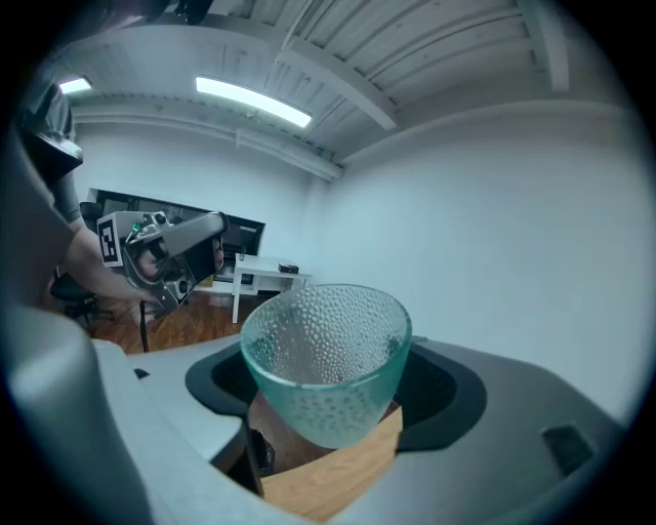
Compared to the surface at (355, 119), how much farther from the lens is the surface at (345, 177)?

~0.47 m

How far away does the surface at (396, 179) sit from the point where this was shot?

~1.25 m

How far is the surface at (335, 209) from me, looking through this camera?

~2.02 m

Find the distance between the surface at (345, 177) and the surface at (395, 157).

~0.77 m

What's the camera's distance to the surface at (395, 157)?

~1.26 m

Please report the distance between the lens and the surface at (375, 215).

~1.43 m

Tell me if the surface at (371, 244) is beyond 0.68 m from the camera.

yes

